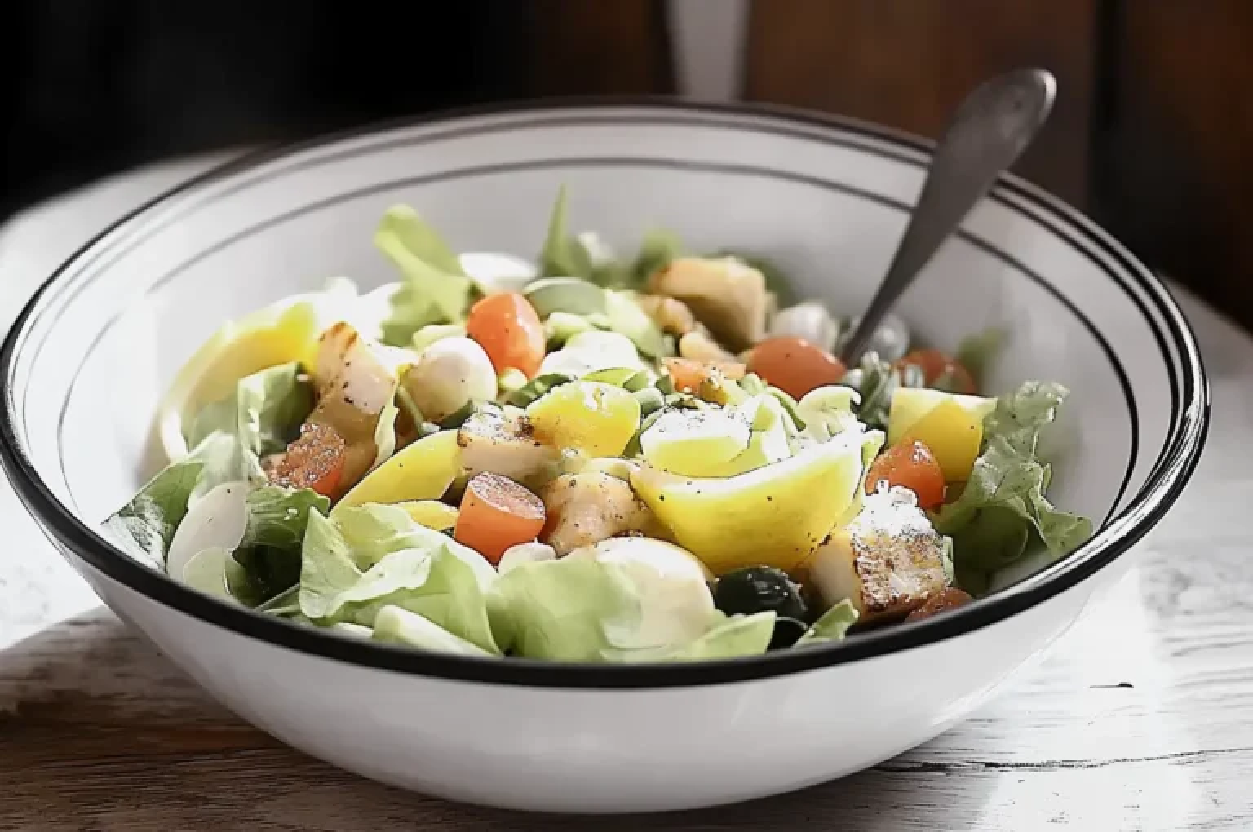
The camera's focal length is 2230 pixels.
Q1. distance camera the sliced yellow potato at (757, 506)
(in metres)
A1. Looks like 0.444 metres.

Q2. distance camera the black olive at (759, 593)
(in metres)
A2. Looks like 0.434 metres.

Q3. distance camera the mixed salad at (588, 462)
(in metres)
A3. Looks like 0.473 metres.

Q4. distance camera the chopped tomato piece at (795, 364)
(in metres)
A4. Looks like 0.540 metres.

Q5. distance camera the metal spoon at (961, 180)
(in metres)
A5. Looks like 0.553 metres.

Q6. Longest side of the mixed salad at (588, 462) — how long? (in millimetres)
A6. close to 189 millimetres

